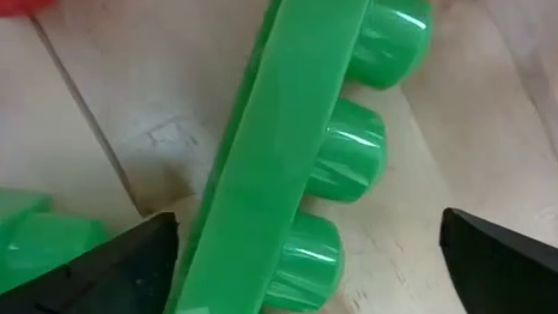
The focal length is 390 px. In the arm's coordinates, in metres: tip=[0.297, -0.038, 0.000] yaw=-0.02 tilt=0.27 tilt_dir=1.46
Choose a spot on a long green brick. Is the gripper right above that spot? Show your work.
Long green brick: at (283, 181)
Spot straight below the gripper: (317, 233)
Offset right in the picture ≈ -0.009 m
Offset up in the picture ≈ 0.016 m
Picture right, in the arm's axes = (cos(yaw), sin(yaw)) = (cos(-0.02), sin(-0.02)) = (1.000, -0.020)
Picture up, in the arm's axes = (-sin(yaw), cos(yaw)) = (0.020, 1.000)
Move = offset right * picture right + offset up * picture up = -0.009 * (1.000, -0.020) + 0.016 * (0.020, 1.000) = (-0.009, 0.016) m
New position = tip + move = (0.297, -0.038) + (-0.009, 0.016) = (0.288, -0.022) m
Length of the move = sqrt((-0.009)^2 + 0.016^2) = 0.018 m
Lined up (within 0.02 m)? 0.018 < 0.02, so yes
